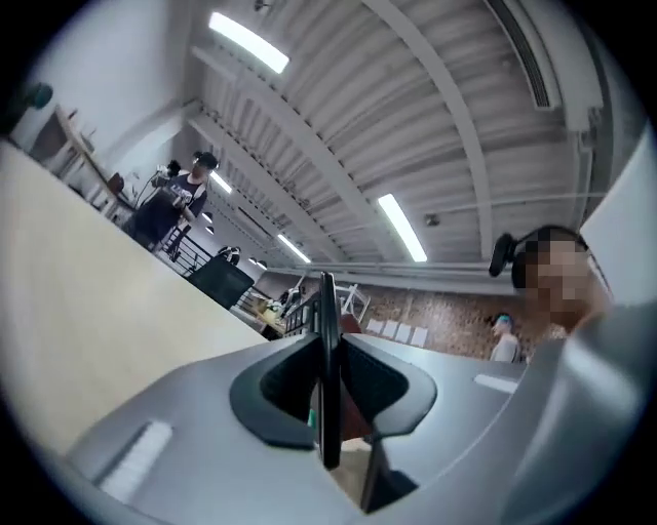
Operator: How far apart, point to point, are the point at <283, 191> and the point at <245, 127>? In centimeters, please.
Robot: 156.2 centimeters
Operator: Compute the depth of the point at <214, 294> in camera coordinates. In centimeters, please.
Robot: 105.0 centimeters
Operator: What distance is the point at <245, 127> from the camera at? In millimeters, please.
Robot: 2215 millimeters
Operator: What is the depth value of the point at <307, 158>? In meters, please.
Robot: 2.378 meters
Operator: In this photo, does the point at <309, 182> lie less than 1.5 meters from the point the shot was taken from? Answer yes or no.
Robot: No
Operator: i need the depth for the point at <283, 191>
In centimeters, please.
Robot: 331.5 centimeters
